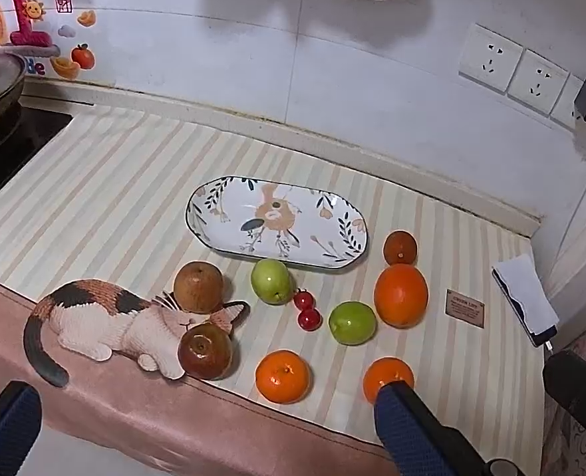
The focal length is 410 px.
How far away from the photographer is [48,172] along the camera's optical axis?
640mm

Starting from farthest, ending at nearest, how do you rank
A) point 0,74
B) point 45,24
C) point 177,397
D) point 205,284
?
point 45,24 → point 0,74 → point 205,284 → point 177,397

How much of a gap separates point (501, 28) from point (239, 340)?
1.970 ft

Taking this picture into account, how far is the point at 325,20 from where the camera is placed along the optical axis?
58.7 centimetres

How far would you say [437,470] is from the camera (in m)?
0.082

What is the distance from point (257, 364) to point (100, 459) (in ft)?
2.835

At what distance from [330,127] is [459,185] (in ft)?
0.879

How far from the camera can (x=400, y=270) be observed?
545 mm

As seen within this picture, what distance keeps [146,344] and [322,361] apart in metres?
0.227

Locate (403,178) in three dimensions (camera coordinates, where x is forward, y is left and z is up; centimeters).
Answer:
(75.7, -21.3, 11.3)

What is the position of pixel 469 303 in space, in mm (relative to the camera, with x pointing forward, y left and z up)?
(616, -291, -99)

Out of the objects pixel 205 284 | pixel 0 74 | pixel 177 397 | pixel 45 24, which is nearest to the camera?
pixel 177 397

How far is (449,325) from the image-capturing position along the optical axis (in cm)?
58.2

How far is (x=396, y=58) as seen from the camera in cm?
60.3

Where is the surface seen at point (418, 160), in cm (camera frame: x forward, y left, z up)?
(73.5, -23.8, 14.4)

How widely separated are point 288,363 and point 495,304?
39.4cm

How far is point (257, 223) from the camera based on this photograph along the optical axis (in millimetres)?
631

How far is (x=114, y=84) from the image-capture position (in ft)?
2.514

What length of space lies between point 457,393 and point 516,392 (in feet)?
0.385

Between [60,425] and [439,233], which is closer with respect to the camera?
[60,425]

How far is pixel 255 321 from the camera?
52.9 cm

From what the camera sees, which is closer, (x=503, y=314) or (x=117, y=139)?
(x=503, y=314)

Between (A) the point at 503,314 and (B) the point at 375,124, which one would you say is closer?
(A) the point at 503,314
